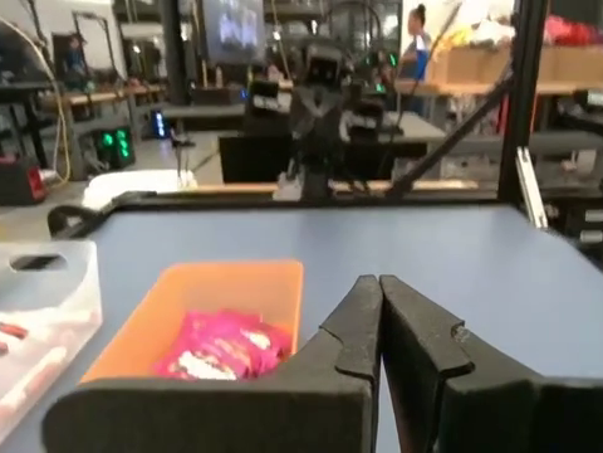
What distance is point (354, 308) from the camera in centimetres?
8.2

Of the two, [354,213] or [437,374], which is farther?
[354,213]

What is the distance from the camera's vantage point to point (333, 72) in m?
0.57

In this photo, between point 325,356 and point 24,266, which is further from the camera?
point 24,266

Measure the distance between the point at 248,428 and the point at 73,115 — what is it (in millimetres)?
5507

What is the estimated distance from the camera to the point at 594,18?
2.81 metres

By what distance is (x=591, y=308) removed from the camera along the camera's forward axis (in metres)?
0.40

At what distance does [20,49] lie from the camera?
12.979 ft

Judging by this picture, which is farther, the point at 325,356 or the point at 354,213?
the point at 354,213

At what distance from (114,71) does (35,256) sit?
5163 millimetres

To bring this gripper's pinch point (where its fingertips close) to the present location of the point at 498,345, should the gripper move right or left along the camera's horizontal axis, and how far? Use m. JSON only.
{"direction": "right", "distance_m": 0.162}

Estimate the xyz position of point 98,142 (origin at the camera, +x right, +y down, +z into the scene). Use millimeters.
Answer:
(-2285, -947, 4849)

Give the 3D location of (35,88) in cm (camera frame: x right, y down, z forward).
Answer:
(-247.8, -129.0, 406.0)

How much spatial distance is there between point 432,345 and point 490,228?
634mm

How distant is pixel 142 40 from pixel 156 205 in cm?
489.1

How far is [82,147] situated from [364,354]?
17.572ft

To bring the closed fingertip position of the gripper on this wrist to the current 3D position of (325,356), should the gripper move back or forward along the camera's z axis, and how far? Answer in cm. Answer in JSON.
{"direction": "back", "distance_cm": 4.4}

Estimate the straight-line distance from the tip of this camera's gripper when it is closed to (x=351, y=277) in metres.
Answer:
0.40

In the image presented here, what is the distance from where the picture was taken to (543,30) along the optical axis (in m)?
0.64

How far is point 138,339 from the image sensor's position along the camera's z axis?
31.6cm

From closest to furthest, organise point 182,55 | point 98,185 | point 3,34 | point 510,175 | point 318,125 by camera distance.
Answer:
point 318,125
point 510,175
point 182,55
point 98,185
point 3,34

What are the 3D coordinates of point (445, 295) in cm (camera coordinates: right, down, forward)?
(16.3, 7.8, 44.7)

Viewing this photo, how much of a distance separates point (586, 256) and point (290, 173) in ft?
1.83

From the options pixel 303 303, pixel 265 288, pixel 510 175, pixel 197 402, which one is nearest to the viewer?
pixel 197 402

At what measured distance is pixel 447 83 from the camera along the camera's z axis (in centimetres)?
214.4

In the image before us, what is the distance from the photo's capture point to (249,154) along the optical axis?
5.478ft

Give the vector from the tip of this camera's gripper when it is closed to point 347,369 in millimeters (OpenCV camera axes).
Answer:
(-14, 1, -48)
